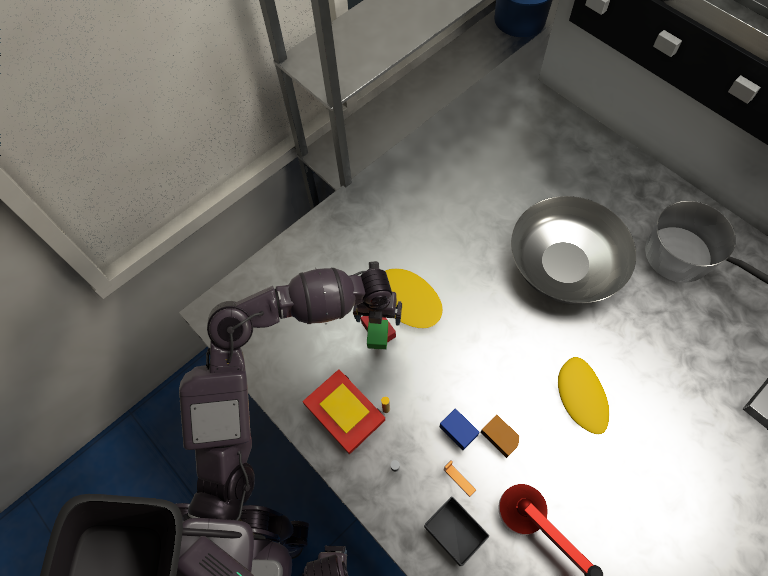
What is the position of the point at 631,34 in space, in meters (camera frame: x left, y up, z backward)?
(-0.720, 0.738, -1.759)

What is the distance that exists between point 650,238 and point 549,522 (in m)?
0.895

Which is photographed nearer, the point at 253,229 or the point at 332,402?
the point at 332,402

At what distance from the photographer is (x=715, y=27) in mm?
1574

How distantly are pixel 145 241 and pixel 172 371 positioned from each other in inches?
35.08

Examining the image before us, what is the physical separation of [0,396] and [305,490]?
1158 millimetres

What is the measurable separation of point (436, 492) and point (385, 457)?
16.0cm

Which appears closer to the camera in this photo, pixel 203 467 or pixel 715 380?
pixel 203 467

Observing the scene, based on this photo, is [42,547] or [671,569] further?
[42,547]

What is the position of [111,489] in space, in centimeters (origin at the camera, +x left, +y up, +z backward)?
(112.5, -83.2, -249.5)

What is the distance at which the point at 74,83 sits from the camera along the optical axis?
145.0 centimetres

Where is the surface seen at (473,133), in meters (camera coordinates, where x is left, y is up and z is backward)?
(-0.310, 0.535, -2.092)

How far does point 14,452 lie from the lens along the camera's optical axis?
2.260 metres

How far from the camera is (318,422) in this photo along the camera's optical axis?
1665 millimetres

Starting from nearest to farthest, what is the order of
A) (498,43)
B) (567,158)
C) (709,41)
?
(709,41) → (567,158) → (498,43)

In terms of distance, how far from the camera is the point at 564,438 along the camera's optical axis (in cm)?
162.6

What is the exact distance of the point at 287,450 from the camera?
8.345ft

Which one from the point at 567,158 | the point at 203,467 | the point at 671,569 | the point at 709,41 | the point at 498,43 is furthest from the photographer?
the point at 498,43

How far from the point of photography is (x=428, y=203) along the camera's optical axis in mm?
1971

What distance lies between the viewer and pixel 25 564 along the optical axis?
2.379 m

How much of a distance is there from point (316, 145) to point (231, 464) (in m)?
1.213

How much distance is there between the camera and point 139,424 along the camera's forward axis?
2.611m

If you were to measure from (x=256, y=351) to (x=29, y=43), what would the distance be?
935 millimetres
